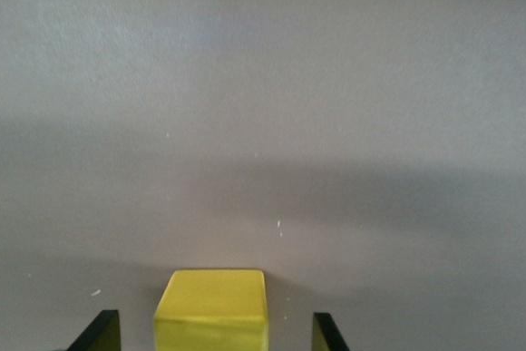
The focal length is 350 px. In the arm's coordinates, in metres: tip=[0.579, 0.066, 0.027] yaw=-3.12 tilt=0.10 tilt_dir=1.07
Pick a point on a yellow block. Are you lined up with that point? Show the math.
Yellow block: at (212, 339)
Where the gripper would land: (219, 323)
Gap right in the picture ~ -0.001 m
Gap up in the picture ~ 0.001 m
Picture right, in the arm's axes = (cos(yaw), sin(yaw)) = (cos(-3.12), sin(-3.12)) = (-1.000, -0.022)
Picture up, in the arm's axes = (-sin(yaw), cos(yaw)) = (0.022, -1.000)
Move = gap right * picture right + gap up * picture up = -0.001 * (-1.000, -0.022) + 0.001 * (0.022, -1.000) = (0.001, -0.001) m
Target = tip + move = (0.579, 0.066) + (0.001, -0.001) = (0.580, 0.065) m
Distance to move = sqrt(0.001**2 + (-0.001)**2) = 0.001 m
Lined up (within 0.02 m)? 0.001 < 0.02, so yes
